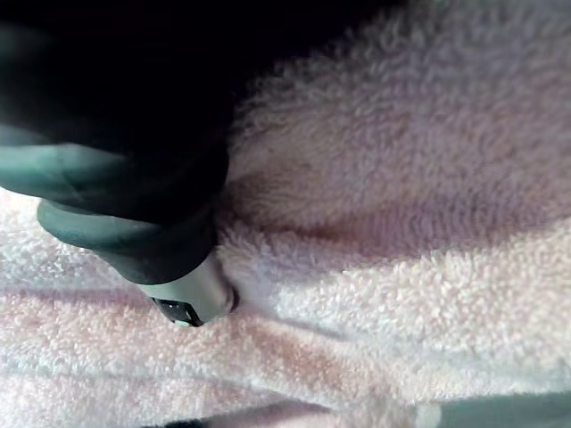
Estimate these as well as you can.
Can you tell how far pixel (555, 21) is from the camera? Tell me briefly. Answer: Pixel (555, 21) lies at roughly 0.069 m from the camera.
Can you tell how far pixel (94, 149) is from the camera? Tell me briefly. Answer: Pixel (94, 149) lies at roughly 0.081 m from the camera.
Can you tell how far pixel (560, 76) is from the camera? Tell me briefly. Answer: Pixel (560, 76) lies at roughly 0.089 m from the camera.
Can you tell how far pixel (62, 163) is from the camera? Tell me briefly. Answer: Pixel (62, 163) lies at roughly 0.083 m from the camera.
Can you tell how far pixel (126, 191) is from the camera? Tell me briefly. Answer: Pixel (126, 191) lies at roughly 0.089 m from the camera.
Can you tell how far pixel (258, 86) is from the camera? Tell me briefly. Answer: Pixel (258, 86) lies at roughly 0.078 m from the camera.
